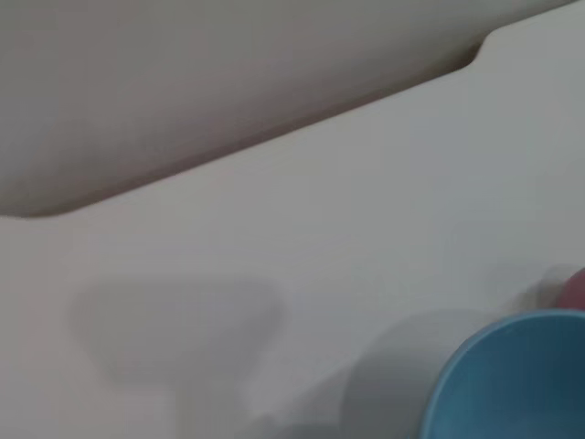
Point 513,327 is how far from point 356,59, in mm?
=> I get 233 millimetres.
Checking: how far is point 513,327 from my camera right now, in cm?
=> Estimated at 23.2 centimetres.
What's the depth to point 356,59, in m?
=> It's roughly 0.396 metres from the lens.
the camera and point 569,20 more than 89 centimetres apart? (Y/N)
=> N
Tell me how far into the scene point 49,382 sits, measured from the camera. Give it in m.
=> Around 0.265 metres.
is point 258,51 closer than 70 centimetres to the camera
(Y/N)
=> Y
